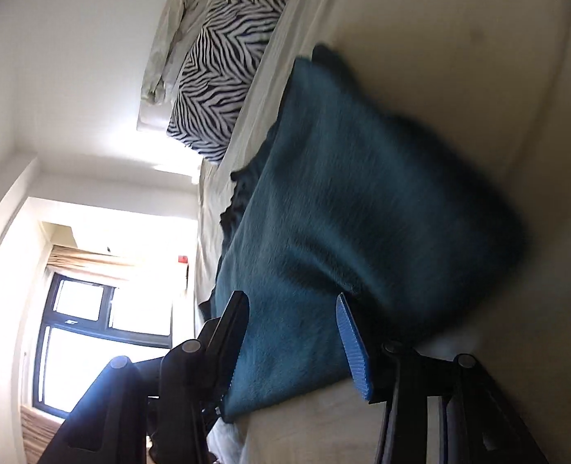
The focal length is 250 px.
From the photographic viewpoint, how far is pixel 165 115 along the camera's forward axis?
5.200 ft

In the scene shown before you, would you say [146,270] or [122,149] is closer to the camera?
[122,149]

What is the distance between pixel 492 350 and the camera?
61 millimetres

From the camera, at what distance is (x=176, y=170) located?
212.4 centimetres

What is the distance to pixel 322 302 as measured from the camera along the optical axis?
0.153 m

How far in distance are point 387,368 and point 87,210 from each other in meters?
2.542

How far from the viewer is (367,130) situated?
0.126 metres

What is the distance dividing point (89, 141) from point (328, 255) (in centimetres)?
248.2

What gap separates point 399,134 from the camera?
10.8 cm

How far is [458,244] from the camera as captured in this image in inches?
3.16

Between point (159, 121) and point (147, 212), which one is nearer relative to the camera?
point (159, 121)

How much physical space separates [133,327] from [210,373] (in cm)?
286.3

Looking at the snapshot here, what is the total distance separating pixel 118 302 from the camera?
2.282 m

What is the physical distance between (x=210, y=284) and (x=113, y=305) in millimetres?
2482

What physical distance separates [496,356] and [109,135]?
8.004ft

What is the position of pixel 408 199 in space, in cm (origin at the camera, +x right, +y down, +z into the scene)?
(5.3, -1.4, 10.1)

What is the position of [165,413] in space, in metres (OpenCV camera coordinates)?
(-0.031, 0.046, 0.047)

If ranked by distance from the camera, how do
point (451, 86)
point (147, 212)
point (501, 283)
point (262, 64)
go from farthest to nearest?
point (147, 212), point (262, 64), point (451, 86), point (501, 283)

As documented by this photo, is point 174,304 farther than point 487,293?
Yes

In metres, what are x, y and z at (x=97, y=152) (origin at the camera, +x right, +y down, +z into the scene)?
(-1.731, -0.731, 1.759)

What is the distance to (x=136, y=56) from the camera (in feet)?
4.085

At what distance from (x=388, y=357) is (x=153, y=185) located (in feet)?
8.167

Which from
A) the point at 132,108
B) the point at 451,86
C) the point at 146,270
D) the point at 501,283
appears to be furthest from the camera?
the point at 146,270
